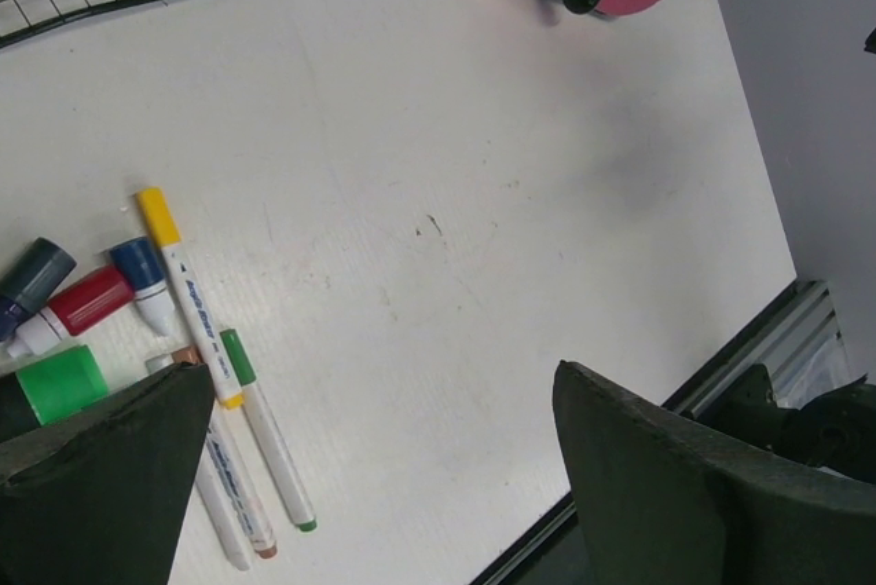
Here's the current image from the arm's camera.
Would the yellow cap located at (151,200) have to shift to the right or to the left to be centred horizontally in the shot?
right

If only the gripper can move, must it move right to line up with the marker located at (257,412)? (Y/N)
N

The yellow cap located at (151,200) remains still. In the picture, must the marker located at (257,412) travel down or up to get to it?
up

